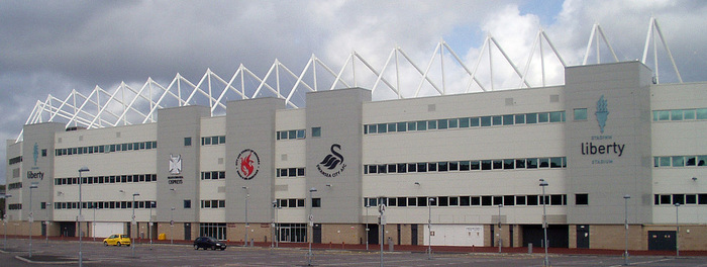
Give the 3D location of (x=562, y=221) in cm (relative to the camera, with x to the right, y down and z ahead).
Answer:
(2126, 901, 7412)

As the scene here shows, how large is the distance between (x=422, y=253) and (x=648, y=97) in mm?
27094

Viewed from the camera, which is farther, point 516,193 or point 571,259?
point 516,193

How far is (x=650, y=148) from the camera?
235ft

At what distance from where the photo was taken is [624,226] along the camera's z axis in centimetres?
7031

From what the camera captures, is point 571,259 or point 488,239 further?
point 488,239

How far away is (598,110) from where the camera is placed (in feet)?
237

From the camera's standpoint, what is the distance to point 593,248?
235 feet

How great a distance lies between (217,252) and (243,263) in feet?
68.5

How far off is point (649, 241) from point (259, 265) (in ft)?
132

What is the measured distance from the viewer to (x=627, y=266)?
49438 millimetres

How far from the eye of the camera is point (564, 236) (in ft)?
249

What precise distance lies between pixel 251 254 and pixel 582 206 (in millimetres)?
32852

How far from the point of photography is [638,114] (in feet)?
231

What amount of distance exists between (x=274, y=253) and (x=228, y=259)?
40.3ft

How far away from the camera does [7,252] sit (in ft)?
232

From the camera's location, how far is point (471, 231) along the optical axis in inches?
3120

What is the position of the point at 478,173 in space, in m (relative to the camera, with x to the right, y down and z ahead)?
(13.54, 4.33, 78.94)

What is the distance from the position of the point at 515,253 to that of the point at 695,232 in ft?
56.8

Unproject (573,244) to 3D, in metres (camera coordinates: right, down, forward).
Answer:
(22.07, 11.11, 73.06)
